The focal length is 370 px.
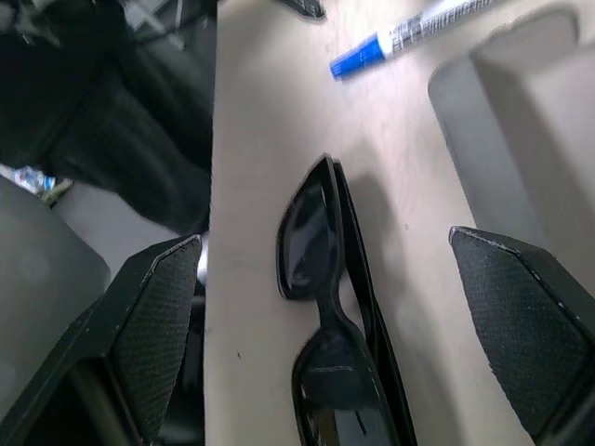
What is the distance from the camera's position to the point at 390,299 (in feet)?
0.45

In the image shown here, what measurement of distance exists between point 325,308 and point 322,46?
167 millimetres

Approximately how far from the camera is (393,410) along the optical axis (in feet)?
0.37

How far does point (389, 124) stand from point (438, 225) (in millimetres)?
60

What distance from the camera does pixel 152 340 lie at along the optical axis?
69 millimetres

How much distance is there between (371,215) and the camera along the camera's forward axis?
15.8 centimetres

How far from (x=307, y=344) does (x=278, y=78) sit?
170 millimetres

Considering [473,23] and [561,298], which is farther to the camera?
[473,23]

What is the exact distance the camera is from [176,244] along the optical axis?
85 millimetres

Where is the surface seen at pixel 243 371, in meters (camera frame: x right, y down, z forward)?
(-0.020, 0.062, 0.153)

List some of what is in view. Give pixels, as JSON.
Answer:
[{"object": "glasses", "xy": [325, 306]}]

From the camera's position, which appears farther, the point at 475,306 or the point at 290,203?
the point at 290,203

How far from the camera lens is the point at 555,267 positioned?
0.07 metres

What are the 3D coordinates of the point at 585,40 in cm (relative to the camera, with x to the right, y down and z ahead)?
(10.4, -6.5, 12.7)

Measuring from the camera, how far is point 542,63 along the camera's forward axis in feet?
0.43

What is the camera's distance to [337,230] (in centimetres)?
13.9

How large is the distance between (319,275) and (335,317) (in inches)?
0.72

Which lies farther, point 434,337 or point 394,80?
point 394,80
